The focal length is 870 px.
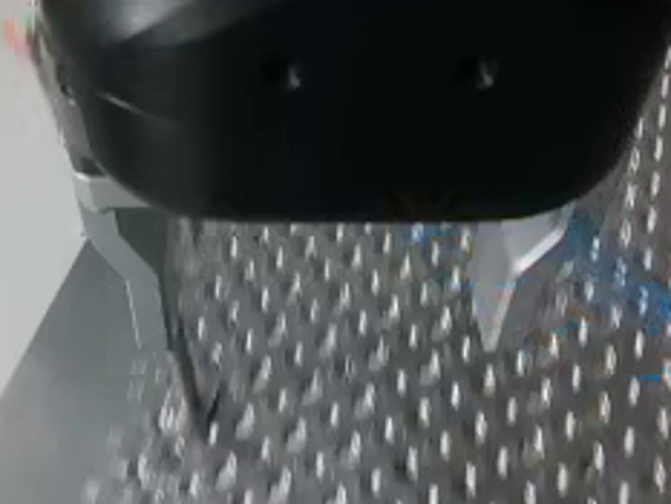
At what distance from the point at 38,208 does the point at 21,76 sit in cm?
9.6

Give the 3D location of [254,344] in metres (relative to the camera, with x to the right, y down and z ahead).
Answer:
(-0.031, 0.036, 0.335)

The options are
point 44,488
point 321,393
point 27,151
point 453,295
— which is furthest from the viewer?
point 27,151

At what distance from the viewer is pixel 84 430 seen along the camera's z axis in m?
0.312

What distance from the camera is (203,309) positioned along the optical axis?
344mm

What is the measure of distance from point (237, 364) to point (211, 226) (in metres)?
0.070

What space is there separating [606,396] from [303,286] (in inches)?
4.72

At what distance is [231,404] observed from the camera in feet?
1.050

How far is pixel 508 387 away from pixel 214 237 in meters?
0.134

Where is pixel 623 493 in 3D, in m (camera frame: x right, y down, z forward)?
(0.097, 0.082, 0.302)

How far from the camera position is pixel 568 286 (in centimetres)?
35.3

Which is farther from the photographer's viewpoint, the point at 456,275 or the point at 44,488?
the point at 456,275

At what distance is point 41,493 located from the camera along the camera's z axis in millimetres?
298

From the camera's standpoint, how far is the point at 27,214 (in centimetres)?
38.5

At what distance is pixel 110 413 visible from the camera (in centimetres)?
31.7

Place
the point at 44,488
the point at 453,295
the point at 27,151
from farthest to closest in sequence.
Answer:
the point at 27,151, the point at 453,295, the point at 44,488

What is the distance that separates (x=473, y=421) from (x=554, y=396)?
0.032 metres

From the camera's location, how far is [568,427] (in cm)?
31.7

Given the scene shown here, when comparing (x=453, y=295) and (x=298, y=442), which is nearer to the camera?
(x=298, y=442)

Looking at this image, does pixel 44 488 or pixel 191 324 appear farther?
pixel 191 324

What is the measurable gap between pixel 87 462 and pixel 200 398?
1.81 inches

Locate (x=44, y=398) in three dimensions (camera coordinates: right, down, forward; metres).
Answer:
(-0.109, 0.055, 0.320)

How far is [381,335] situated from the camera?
33.7 cm
